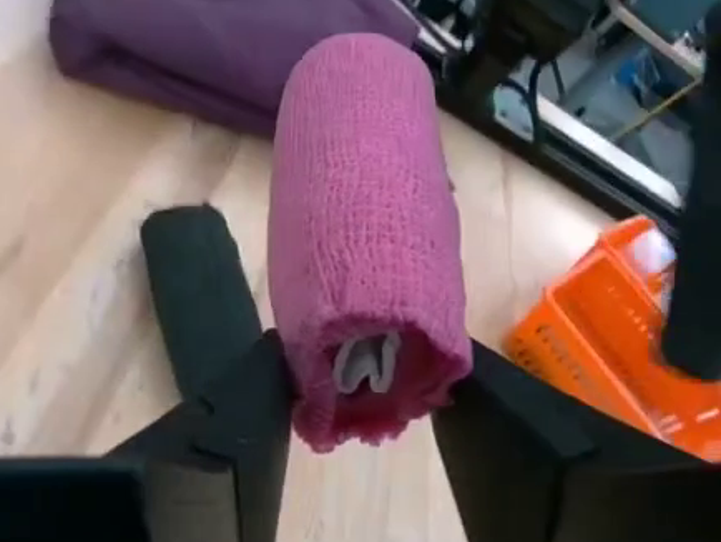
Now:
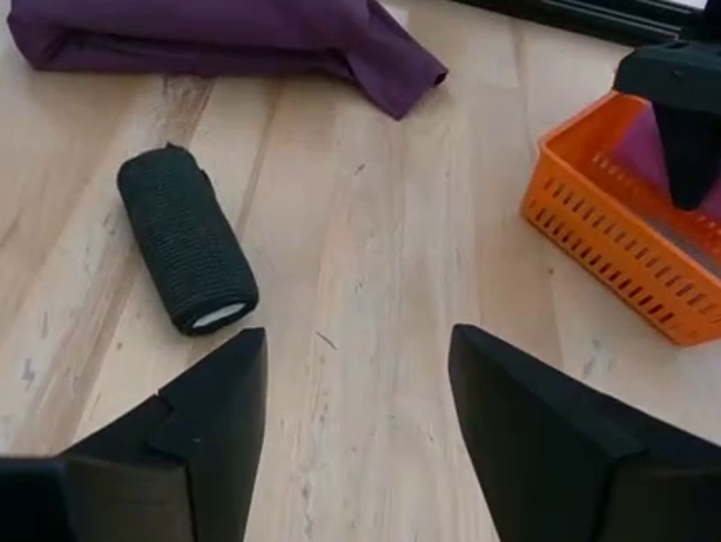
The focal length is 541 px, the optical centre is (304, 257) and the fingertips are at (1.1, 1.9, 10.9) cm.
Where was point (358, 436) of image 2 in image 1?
out of view
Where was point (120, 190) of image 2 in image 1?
[142, 238]
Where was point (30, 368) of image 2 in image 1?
[11, 427]
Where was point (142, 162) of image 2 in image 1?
[175, 215]
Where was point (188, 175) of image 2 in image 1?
[222, 243]
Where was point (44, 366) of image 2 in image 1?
[27, 428]
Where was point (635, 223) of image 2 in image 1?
[608, 380]
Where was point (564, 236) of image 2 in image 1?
[542, 377]
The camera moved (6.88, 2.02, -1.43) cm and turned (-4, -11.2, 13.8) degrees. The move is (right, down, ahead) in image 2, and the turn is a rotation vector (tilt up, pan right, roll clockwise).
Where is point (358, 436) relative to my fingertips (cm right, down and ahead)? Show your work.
In image 1: out of view, so can't triangulate
Estimated depth ~ 24.6 cm
Right of the camera = (x - centre x) * depth / focal length = (358 - 304) * 24.6 / 541 = 2.5 cm
Down from the camera = (y - centre y) * depth / focal length = (436 - 257) * 24.6 / 541 = 8.1 cm
From the fingertips = (right, down, depth) - fingertips = (2.5, 8.1, 24.6) - (1.1, 1.9, 10.9) = (1.4, 6.2, 13.7) cm
Between the fingers? no
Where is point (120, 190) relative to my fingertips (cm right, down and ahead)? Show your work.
In image 1: (142, 238)
Lens distortion: small
Without the rotation = (142, 238) rotated by (4, 11.2, -13.8) degrees = (247, 227)
Shift in x = 247 - 120 = 127 px
Pixels from centre = 247 - 304 = -57 px
Depth = (focal length * move right - pixels from centre * move ahead) / shift = (541 * 6.88 - (-57) * (-1.43)) / 127 = (3722.08 - 81.51) / 127 = 3640.57 / 127 = 28.7 cm
Right of the camera = (x - centre x) * depth / focal length = (120 - 304) * 28.7 / 541 = -9.8 cm
Down from the camera = (y - centre y) * depth / focal length = (190 - 257) * 28.7 / 541 = -3.6 cm
From the fingertips = (right, down, depth) - fingertips = (-9.8, -3.6, 28.7) - (1.1, 1.9, 10.9) = (-10.9, -5.5, 17.8) cm
Between the fingers? no
